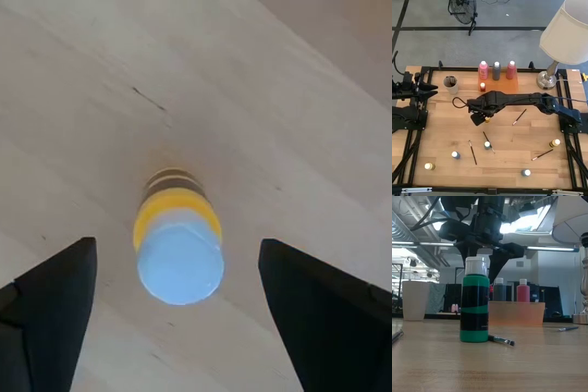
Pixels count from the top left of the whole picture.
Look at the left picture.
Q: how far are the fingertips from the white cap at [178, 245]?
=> 4 millimeters
